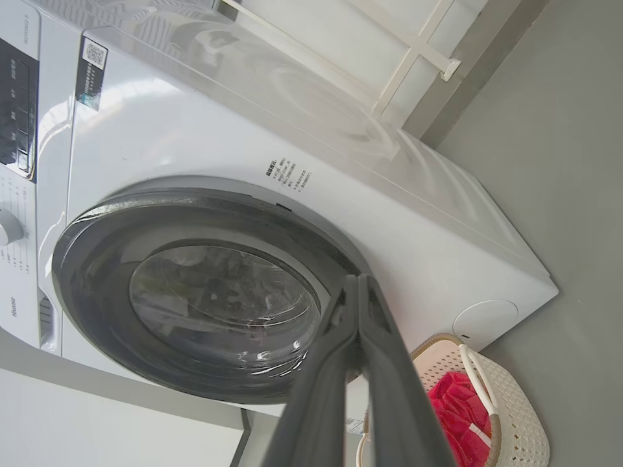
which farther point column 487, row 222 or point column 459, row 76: Point column 459, row 76.
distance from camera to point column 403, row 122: 40.0 inches.
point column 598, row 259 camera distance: 15.3 inches.
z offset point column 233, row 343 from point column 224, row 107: 10.1 inches.
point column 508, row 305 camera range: 16.9 inches.
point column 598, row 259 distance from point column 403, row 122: 29.5 inches.
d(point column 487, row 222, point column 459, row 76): 23.8 inches.
